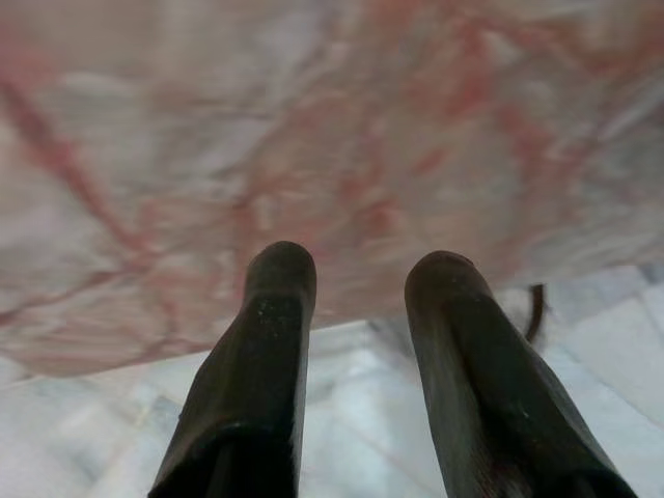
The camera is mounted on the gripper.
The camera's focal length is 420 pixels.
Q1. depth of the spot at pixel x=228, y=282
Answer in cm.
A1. 30.4 cm.

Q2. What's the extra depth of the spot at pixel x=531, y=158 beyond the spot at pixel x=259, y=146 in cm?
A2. 6.6 cm.

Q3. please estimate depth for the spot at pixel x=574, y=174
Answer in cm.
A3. 30.2 cm.

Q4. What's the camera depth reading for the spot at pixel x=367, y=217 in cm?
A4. 27.9 cm.

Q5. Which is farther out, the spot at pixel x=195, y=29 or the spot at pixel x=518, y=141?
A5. The spot at pixel x=518, y=141.

